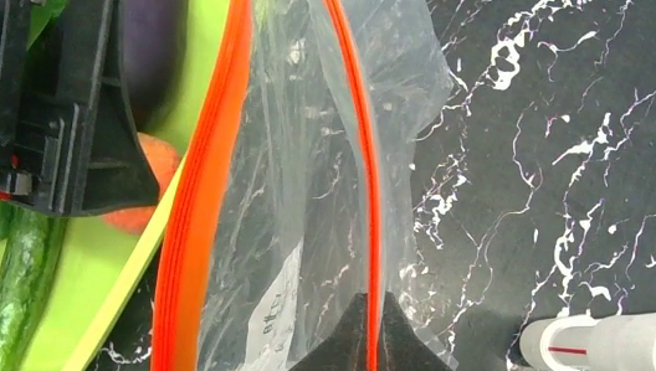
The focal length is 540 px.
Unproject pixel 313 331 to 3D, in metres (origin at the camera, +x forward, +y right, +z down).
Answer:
(0.339, -0.009, 0.093)

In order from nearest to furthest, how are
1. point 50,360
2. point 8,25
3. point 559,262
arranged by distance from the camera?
point 8,25 < point 50,360 < point 559,262

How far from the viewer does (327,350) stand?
9.8cm

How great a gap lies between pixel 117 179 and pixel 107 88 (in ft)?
0.156

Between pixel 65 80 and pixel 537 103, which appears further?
pixel 537 103

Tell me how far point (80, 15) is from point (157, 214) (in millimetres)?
103

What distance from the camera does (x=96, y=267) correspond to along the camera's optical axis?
1.199 feet

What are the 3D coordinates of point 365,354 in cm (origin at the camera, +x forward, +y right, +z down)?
(9.6, 0.7, 3.1)

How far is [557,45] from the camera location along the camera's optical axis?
416 millimetres

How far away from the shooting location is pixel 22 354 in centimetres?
34.7

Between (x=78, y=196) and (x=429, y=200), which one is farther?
(x=429, y=200)

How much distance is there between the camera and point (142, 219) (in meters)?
0.340

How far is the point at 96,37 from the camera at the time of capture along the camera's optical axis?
242 mm

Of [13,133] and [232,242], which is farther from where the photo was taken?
[232,242]

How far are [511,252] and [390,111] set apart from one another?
13.4 centimetres

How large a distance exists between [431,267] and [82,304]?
0.763ft

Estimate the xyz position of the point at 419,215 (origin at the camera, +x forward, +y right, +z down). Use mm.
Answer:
(381, 66, 21)

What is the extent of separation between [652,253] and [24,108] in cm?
40.0

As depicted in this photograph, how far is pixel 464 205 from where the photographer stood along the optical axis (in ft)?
1.255

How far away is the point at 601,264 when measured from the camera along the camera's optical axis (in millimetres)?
371

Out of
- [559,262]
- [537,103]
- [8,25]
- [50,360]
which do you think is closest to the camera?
[8,25]

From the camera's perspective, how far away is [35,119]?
0.803 feet

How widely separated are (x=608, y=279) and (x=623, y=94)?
0.146 metres
